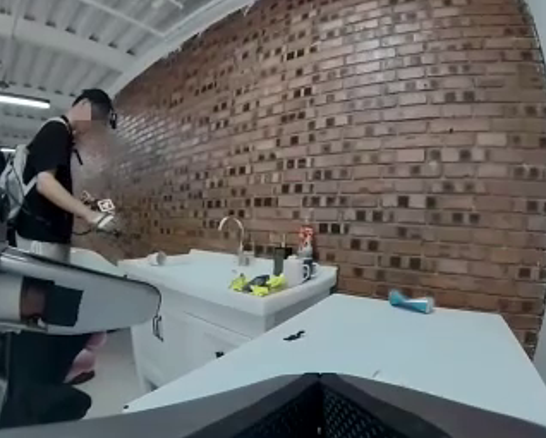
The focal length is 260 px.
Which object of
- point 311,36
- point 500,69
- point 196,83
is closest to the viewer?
point 500,69

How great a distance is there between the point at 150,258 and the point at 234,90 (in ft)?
3.534

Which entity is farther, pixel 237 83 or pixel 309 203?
pixel 237 83

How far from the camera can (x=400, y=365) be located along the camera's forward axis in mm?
403

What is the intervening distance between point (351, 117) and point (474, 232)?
69.2cm

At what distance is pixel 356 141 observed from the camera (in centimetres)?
104.8

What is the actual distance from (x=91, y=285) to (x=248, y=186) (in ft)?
4.279

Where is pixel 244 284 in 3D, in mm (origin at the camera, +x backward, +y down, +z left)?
(-885, 224, 102)

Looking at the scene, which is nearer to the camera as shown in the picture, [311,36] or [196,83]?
[311,36]

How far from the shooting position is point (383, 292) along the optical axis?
94.8cm

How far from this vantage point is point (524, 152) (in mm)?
647

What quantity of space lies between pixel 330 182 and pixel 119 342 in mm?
2089

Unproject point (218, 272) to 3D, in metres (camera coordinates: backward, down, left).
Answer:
(-1.166, 0.238, 0.249)

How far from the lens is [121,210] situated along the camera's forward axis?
2.459 metres

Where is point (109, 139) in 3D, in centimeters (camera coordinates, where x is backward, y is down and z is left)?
(-278.9, -92.0, 188.5)

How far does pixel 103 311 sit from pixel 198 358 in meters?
0.955

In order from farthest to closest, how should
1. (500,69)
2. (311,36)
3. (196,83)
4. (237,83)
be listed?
(196,83), (237,83), (311,36), (500,69)

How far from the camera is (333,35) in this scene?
3.712 ft

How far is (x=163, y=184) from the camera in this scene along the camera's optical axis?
1.943 m

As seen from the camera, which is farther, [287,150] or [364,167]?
[287,150]

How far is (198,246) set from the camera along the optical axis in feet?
5.451

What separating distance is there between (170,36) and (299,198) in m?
1.923

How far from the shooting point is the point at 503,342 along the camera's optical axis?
1.377 ft
